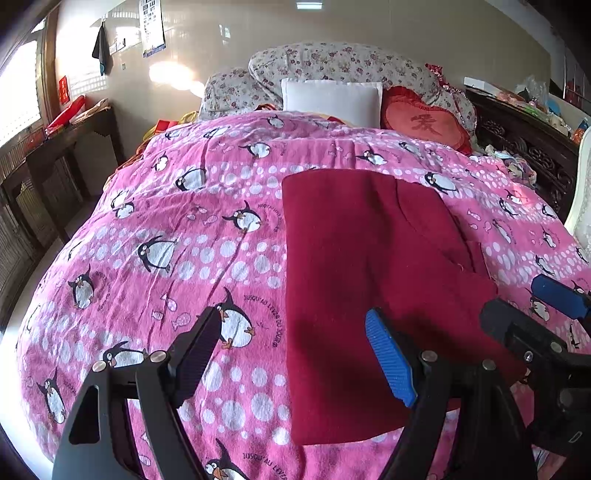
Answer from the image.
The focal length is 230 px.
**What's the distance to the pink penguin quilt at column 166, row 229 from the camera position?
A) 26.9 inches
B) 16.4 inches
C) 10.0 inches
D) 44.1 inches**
C)

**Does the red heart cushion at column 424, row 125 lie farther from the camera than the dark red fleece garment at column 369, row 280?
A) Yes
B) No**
A)

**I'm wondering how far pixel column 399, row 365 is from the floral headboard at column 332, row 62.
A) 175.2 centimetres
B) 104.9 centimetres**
B)

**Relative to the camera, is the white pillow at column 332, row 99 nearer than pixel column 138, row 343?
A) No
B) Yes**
A)

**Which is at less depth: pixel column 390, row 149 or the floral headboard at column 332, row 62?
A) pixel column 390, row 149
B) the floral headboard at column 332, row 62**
A)

